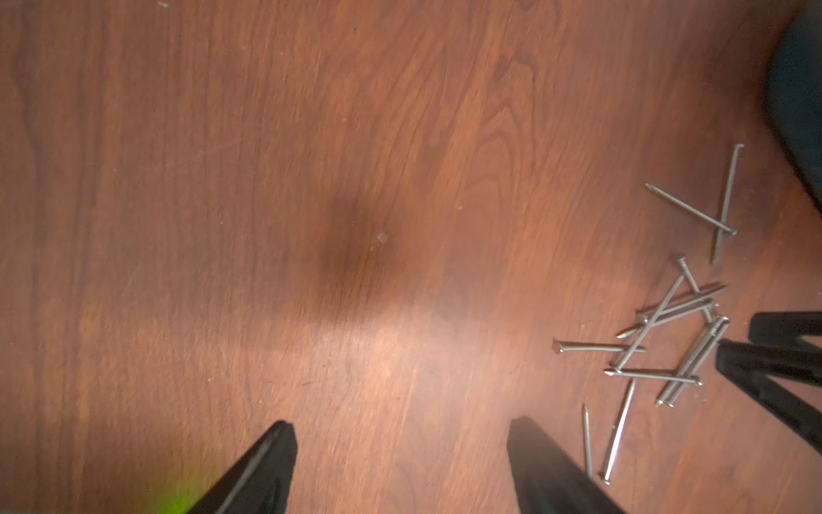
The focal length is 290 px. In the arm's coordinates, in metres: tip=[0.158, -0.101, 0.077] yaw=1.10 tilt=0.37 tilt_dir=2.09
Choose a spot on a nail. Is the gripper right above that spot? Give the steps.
Nail: pixel (674, 200)
Spot straight below the gripper: (381, 335)
Offset right in the image ≈ 0.192 m
Offset up in the image ≈ 0.068 m
Image right, in the arm's axes = (cos(yaw), sin(yaw)) = (cos(1.10), sin(1.10)) = (0.454, 0.891)
Image up, in the arm's axes = (-sin(yaw), cos(yaw)) = (-0.891, 0.454)
Move = offset right · image right + offset up · image up = 0.192 · (0.454, 0.891) + 0.068 · (-0.891, 0.454) = (0.027, 0.202) m
Target = tip + move = (0.158, -0.101) + (0.027, 0.202) = (0.185, 0.101) m
Distance to move = √(0.027² + 0.202²) = 0.204 m
Lined up (within 0.02 m)? 0.204 ≥ 0.02, so no
